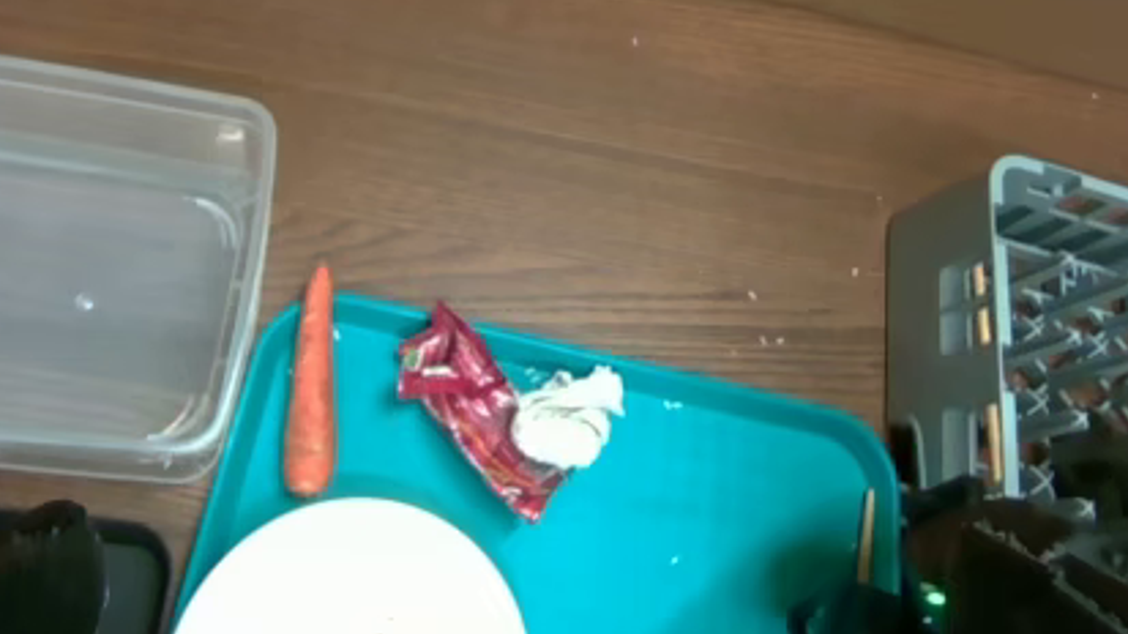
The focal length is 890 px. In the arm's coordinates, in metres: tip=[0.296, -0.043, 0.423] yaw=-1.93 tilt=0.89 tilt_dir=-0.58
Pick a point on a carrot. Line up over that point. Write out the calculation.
Carrot: at (309, 444)
Going straight down, the gripper lands at: (315, 598)
Error right in the picture ~ -0.011 m
Error up in the picture ~ 0.078 m
Picture right, in the arm's axes = (cos(yaw), sin(yaw)) = (cos(-1.93), sin(-1.93)) = (-0.352, -0.936)
Picture up, in the arm's axes = (-sin(yaw), cos(yaw)) = (0.936, -0.352)
Move = error right * picture right + error up * picture up = -0.011 * (-0.352, -0.936) + 0.078 * (0.936, -0.352) = (0.077, -0.017) m
New position = tip + move = (0.296, -0.043) + (0.077, -0.017) = (0.373, -0.060) m
Length of the move = sqrt(0.077**2 + (-0.017)**2) = 0.079 m
Already lined up (within 0.02 m)? 0.079 >= 0.02, so no
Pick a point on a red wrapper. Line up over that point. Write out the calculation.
Red wrapper: at (454, 375)
Going straight down, the gripper lands at: (315, 598)
Error right in the picture ~ 0.066 m
Error up in the picture ~ 0.120 m
Picture right, in the arm's axes = (cos(yaw), sin(yaw)) = (cos(-1.93), sin(-1.93)) = (-0.352, -0.936)
Picture up, in the arm's axes = (-sin(yaw), cos(yaw)) = (0.936, -0.352)
Move = error right * picture right + error up * picture up = 0.066 * (-0.352, -0.936) + 0.120 * (0.936, -0.352) = (0.089, -0.104) m
New position = tip + move = (0.296, -0.043) + (0.089, -0.104) = (0.385, -0.147) m
Length of the move = sqrt(0.089**2 + (-0.104)**2) = 0.137 m
Already lined up (within 0.02 m)? 0.137 >= 0.02, so no
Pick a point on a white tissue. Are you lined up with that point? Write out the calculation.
White tissue: at (569, 408)
Going straight down, the gripper lands at: (315, 598)
Error right in the picture ~ 0.135 m
Error up in the picture ~ 0.105 m
Picture right, in the arm's axes = (cos(yaw), sin(yaw)) = (cos(-1.93), sin(-1.93)) = (-0.352, -0.936)
Picture up, in the arm's axes = (-sin(yaw), cos(yaw)) = (0.936, -0.352)
Move = error right * picture right + error up * picture up = 0.135 * (-0.352, -0.936) + 0.105 * (0.936, -0.352) = (0.051, -0.163) m
New position = tip + move = (0.296, -0.043) + (0.051, -0.163) = (0.347, -0.206) m
Length of the move = sqrt(0.051**2 + (-0.163)**2) = 0.171 m
Lined up (within 0.02 m)? 0.171 >= 0.02, so no
